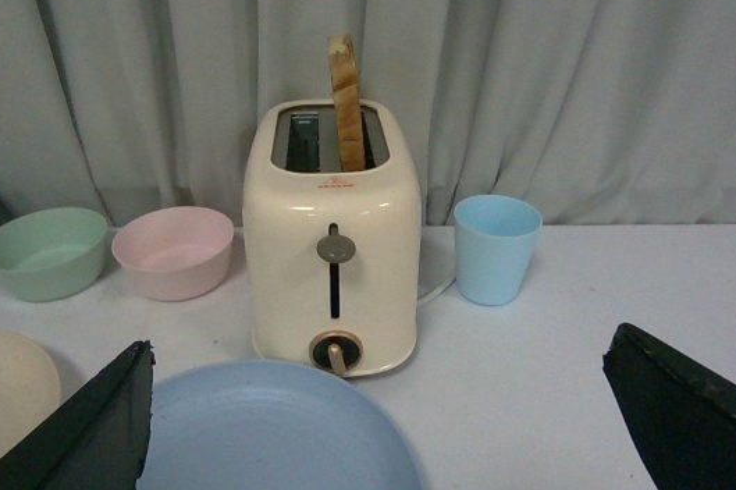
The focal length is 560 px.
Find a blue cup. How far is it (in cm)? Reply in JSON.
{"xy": [480, 241], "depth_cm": 47.5}
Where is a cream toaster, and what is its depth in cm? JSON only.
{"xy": [331, 234], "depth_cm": 35.3}
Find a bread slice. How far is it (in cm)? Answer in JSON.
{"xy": [344, 70], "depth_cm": 40.2}
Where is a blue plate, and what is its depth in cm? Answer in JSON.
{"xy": [270, 453], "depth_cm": 37.4}
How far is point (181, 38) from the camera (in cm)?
49.5
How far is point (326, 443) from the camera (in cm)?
37.8
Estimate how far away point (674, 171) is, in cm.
57.2
